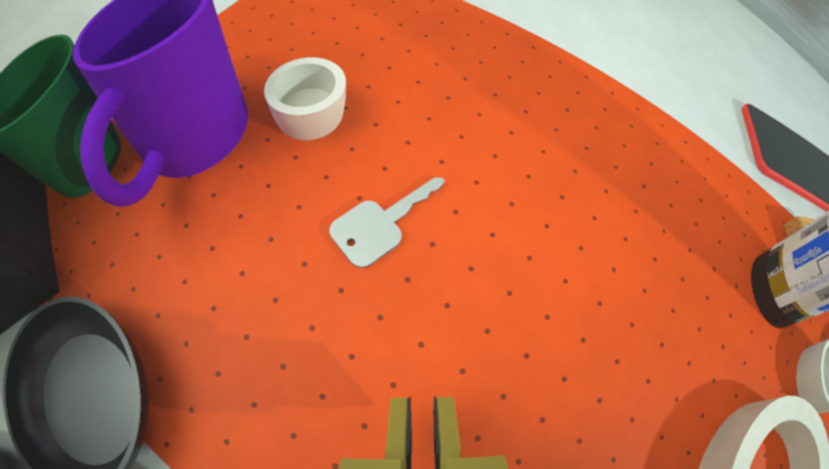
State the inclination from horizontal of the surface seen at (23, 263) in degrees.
90 deg
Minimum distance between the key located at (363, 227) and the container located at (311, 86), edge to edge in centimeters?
4.5 cm
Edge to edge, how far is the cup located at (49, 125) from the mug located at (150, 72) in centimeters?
0.7 cm
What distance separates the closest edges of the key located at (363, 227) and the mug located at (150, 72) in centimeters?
7.2 cm
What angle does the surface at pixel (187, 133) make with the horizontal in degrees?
90 deg
